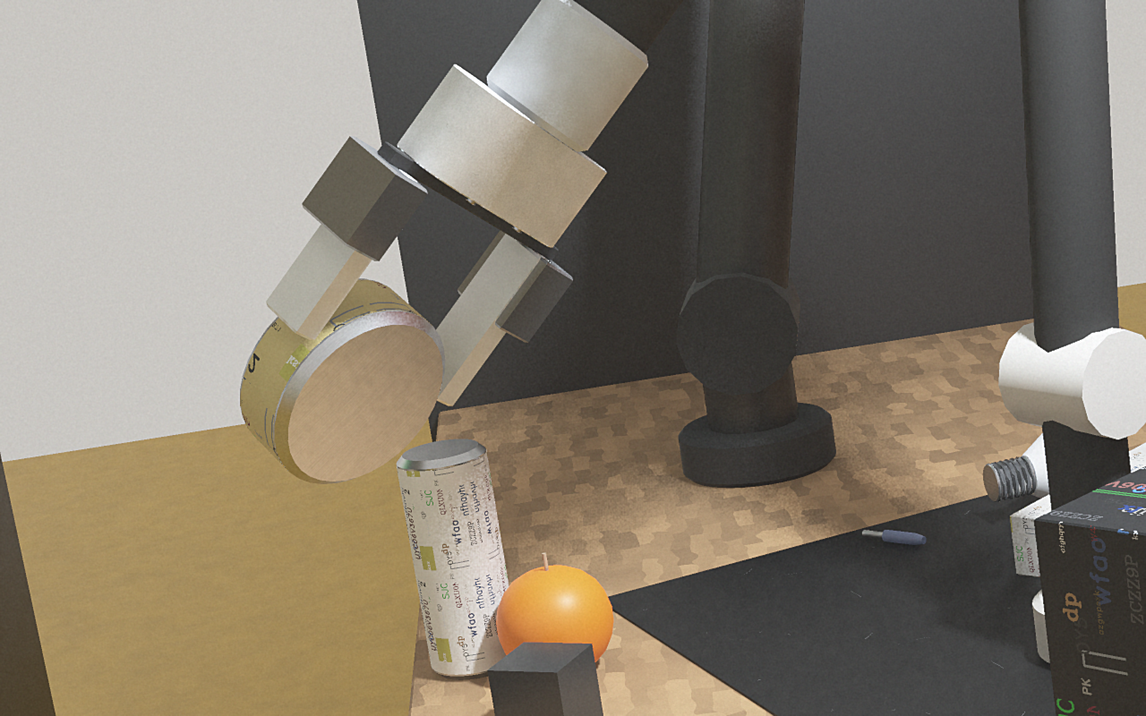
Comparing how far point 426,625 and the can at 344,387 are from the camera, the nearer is the can at 344,387.
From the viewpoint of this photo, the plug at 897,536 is 1.44 m away.
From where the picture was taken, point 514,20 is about 1.96 m away.
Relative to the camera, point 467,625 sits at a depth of 1.31 m.
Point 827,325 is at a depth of 2.02 m.
